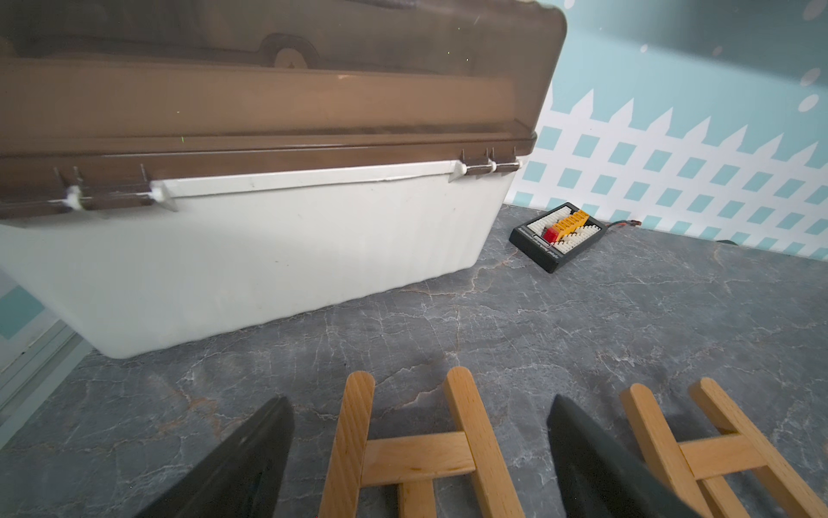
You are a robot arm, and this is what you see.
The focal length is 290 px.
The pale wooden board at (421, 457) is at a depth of 161 mm.
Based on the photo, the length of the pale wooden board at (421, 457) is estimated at 61 mm.
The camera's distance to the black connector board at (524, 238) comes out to 355 mm.
